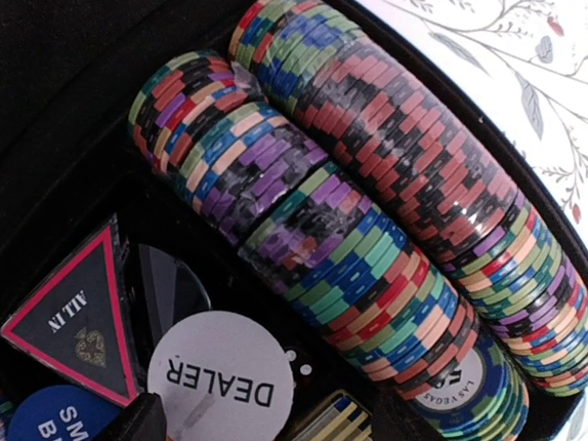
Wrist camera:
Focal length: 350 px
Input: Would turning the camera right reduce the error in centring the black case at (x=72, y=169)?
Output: no
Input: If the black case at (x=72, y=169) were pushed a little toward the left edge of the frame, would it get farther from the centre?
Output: yes
